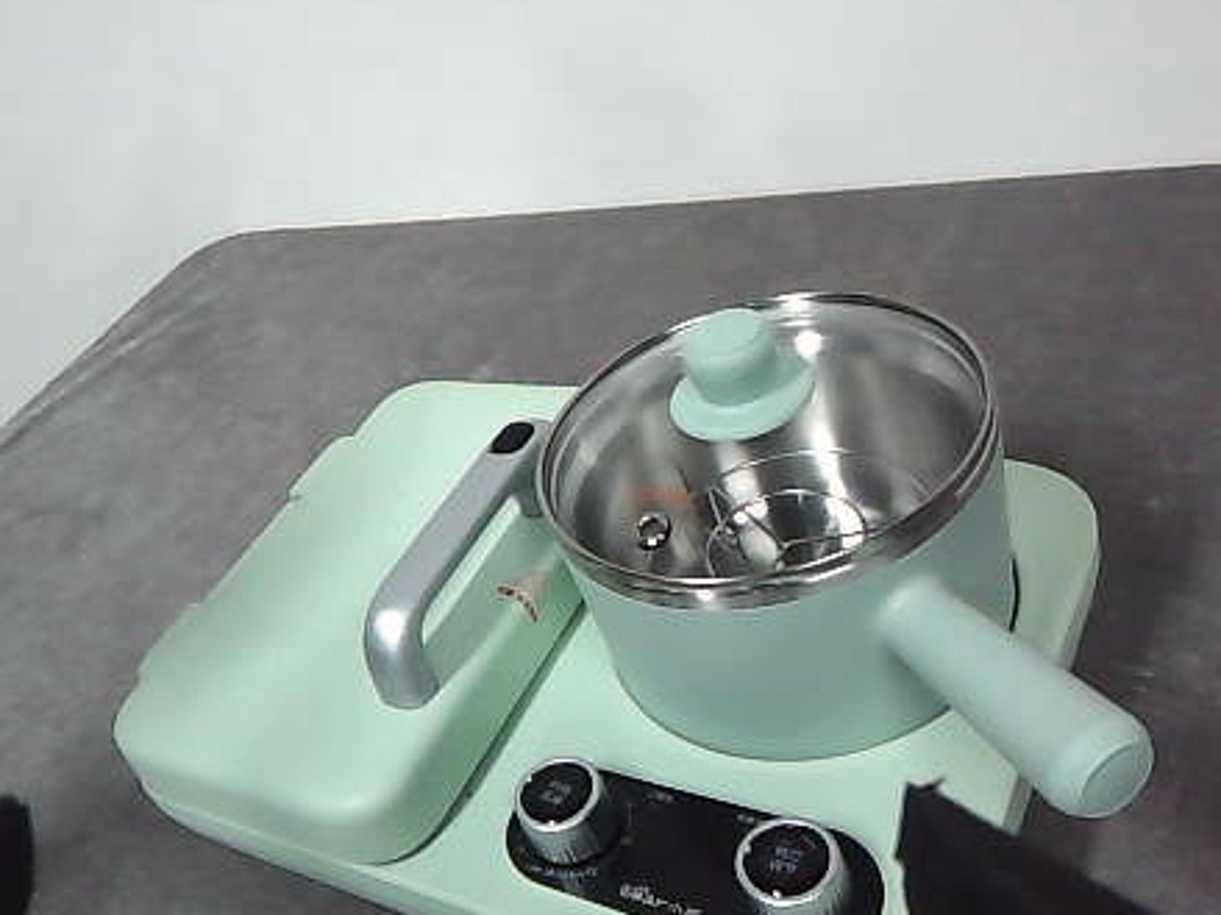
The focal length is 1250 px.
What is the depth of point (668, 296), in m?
0.803
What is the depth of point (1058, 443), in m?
0.584
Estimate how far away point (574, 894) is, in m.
0.431
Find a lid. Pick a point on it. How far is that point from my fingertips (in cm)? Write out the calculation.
Where the fingertips would meet: pixel (474, 834), depth ≈ 12.3 cm
Lid: pixel (766, 451), depth ≈ 42.8 cm
Ahead = object depth − fingertip depth = 42.8 − 12.3 = 30.5 cm
Right of the fingertips ≈ 10.2 cm
Down from the fingertips ≈ -5.7 cm
Total distance = √(ahead² + right² + down²) = √(30.5² + 10.2² + (-5.7)²) = 32.7 cm
